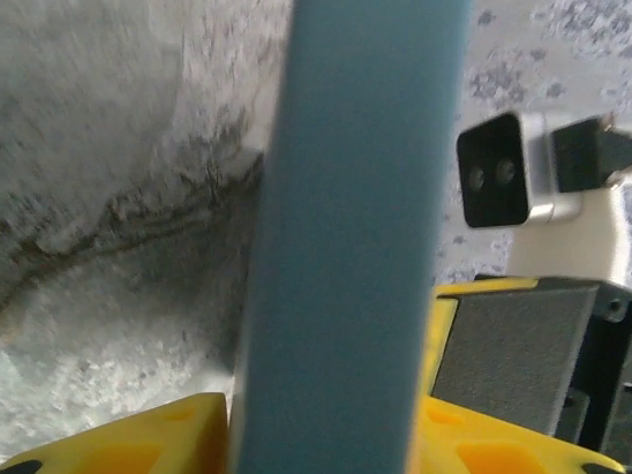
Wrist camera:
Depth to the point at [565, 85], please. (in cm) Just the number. 39.3
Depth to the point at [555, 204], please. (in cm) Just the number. 16.0
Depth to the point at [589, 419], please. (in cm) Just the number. 11.6
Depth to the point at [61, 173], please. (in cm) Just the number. 9.9
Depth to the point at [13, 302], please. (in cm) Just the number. 9.5
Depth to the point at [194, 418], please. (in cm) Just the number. 7.7
